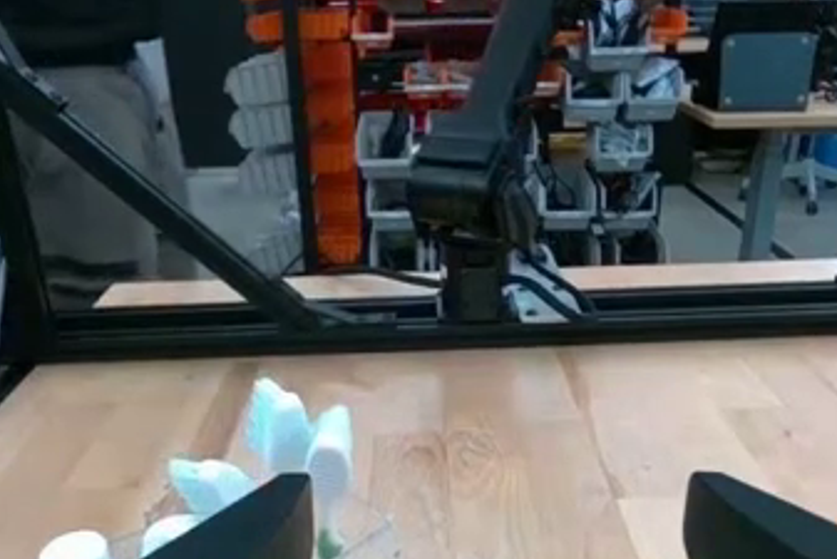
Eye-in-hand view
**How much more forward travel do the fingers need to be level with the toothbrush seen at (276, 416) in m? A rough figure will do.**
roughly 0.11 metres

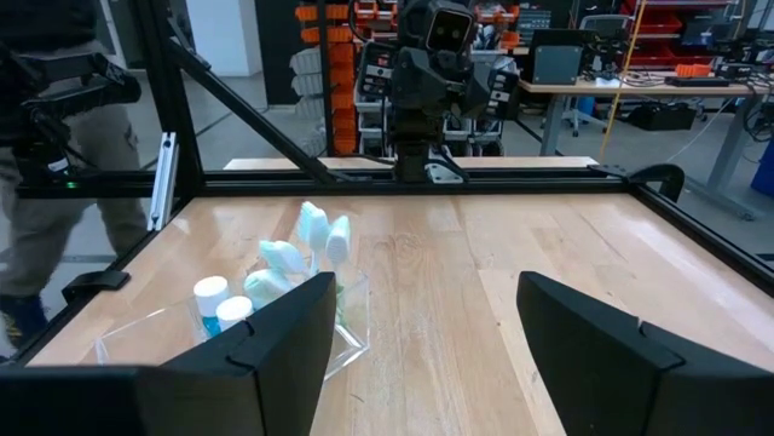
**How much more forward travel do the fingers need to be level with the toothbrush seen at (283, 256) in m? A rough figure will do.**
roughly 0.09 metres

